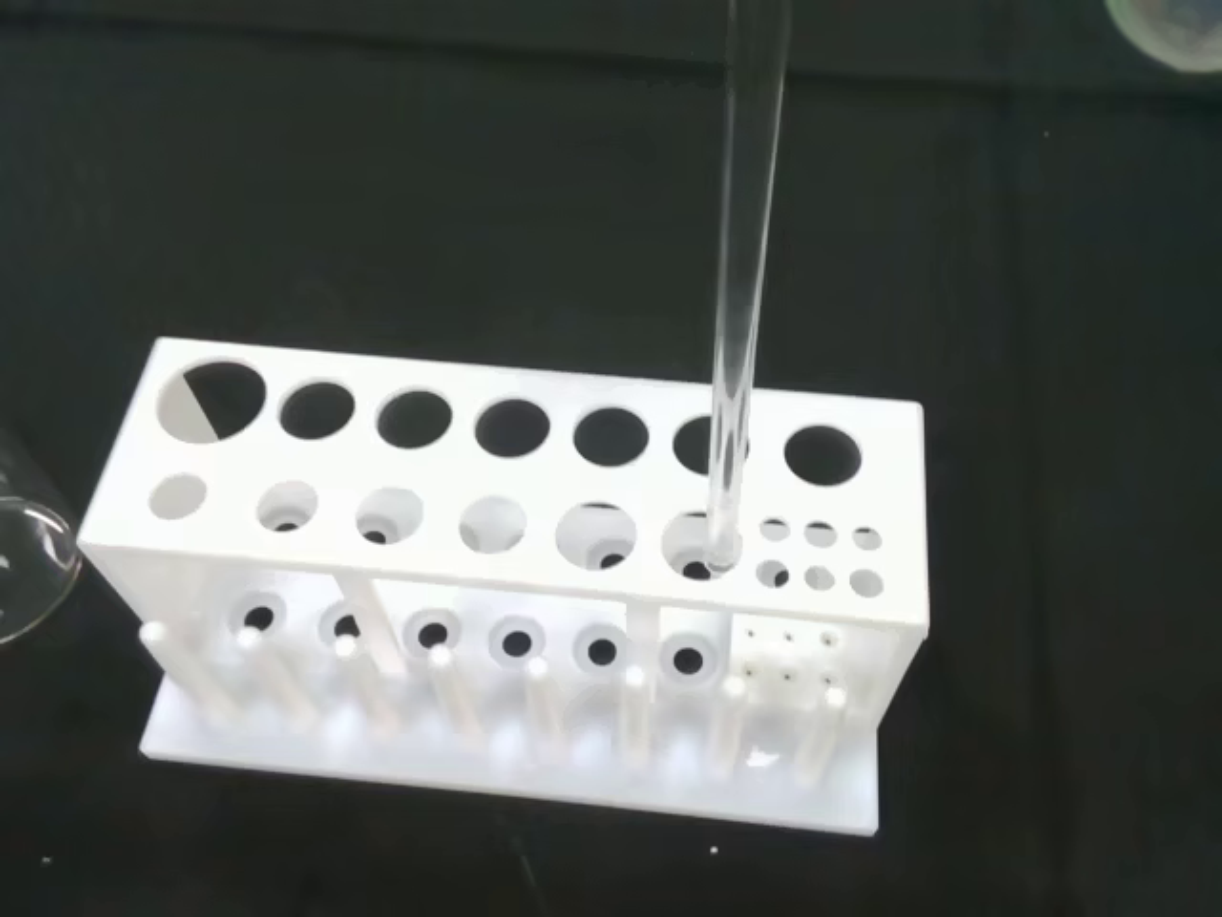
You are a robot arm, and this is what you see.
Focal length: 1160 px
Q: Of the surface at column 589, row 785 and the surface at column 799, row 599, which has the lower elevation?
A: the surface at column 589, row 785
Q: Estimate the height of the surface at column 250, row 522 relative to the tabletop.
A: 8.7 cm
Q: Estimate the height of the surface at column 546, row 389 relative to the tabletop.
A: 8.8 cm
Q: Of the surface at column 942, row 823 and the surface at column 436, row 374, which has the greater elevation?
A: the surface at column 436, row 374
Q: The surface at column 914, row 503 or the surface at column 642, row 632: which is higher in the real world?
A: the surface at column 914, row 503
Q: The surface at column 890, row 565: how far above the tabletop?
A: 8.7 cm
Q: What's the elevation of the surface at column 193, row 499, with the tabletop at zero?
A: 7.9 cm
